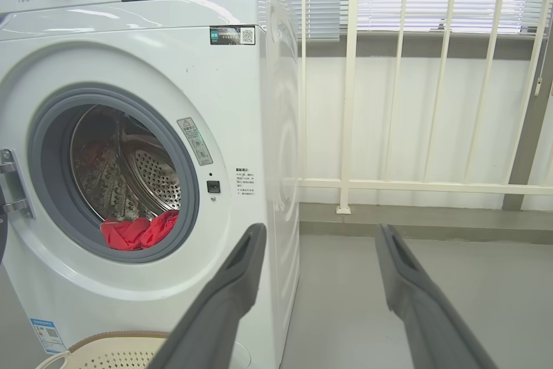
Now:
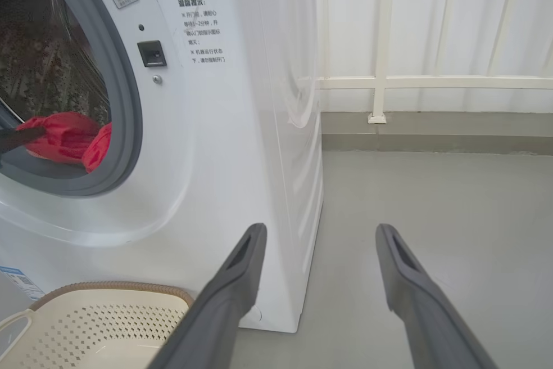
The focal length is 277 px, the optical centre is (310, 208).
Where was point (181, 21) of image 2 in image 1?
[235, 176]
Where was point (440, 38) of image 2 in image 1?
[388, 155]
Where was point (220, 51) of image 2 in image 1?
[252, 190]
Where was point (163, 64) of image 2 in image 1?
[218, 192]
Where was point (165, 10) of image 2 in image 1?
[228, 170]
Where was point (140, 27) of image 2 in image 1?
[210, 174]
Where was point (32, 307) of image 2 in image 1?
[70, 350]
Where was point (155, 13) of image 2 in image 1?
[221, 170]
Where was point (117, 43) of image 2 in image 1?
[194, 179]
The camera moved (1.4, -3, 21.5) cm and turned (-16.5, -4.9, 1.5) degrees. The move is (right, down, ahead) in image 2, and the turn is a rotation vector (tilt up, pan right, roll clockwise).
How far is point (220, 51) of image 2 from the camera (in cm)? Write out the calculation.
In image 1: (252, 190)
Lens distortion: small
Corrected for the turn = (252, 190) rotated by (16.5, 4.9, -1.5) degrees = (272, 108)
Disparity in y = 108 - 51 = 57 px
Pixels from centre = 108 - 208 = -100 px
Depth = (focal length * move down - pixels from centre * move ahead) / disparity = (277 * (-3) - (-100) * 21.5) / 57 = (-831 - (-2150)) / 57 = 1319 / 57 = 23.1 cm
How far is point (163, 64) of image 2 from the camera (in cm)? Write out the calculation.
In image 1: (218, 192)
Lens distortion: small
Corrected for the turn = (218, 192) rotated by (16.5, 4.9, -1.5) degrees = (238, 112)
Disparity in x = 238 - 163 = 75 px
Pixels from centre = 238 - 310 = -72 px
Depth = (focal length * move right - pixels from centre * move ahead) / disparity = (277 * 1.4 - (-72) * 21.5) / 75 = (387.8 - (-1548)) / 75 = 1935.8 / 75 = 25.8 cm
